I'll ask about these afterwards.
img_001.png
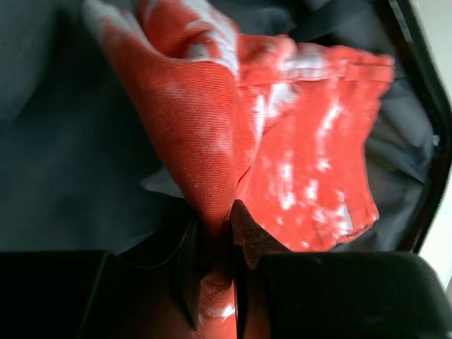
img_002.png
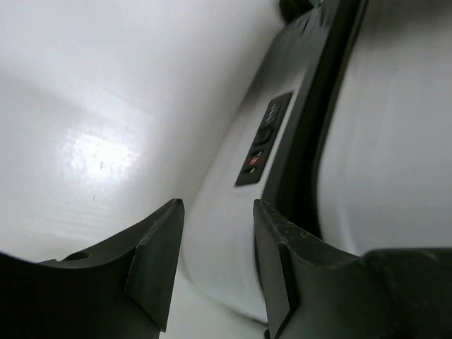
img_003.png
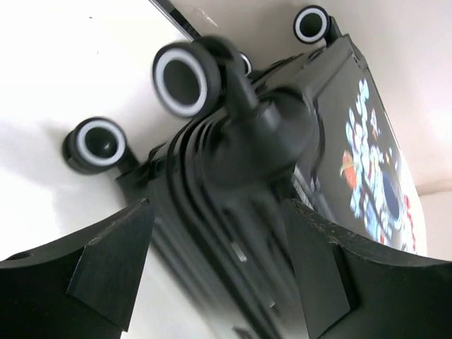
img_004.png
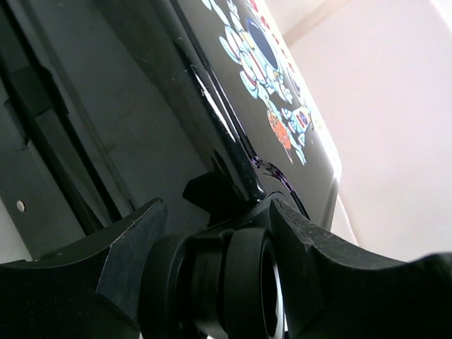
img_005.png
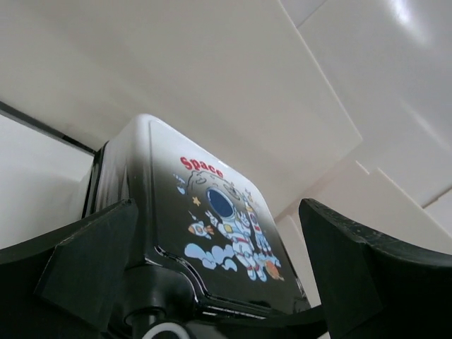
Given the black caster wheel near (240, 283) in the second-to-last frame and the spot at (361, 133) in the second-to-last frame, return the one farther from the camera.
the spot at (361, 133) in the second-to-last frame
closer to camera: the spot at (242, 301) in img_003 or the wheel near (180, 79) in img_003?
the wheel near (180, 79) in img_003
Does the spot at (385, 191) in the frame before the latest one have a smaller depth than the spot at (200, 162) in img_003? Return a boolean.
false
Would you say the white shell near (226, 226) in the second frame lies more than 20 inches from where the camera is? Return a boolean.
false
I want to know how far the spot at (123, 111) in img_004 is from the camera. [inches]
approx. 7.5 inches
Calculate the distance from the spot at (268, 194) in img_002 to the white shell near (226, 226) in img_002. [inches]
approx. 1.7 inches
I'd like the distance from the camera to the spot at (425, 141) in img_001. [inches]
approx. 13.2 inches
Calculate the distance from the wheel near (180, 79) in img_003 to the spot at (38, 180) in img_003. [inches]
approx. 7.4 inches
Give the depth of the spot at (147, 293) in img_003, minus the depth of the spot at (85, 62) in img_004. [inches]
5.3 inches
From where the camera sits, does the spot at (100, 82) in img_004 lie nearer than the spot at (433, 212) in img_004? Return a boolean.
true
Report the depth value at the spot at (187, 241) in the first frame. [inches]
approx. 3.4 inches
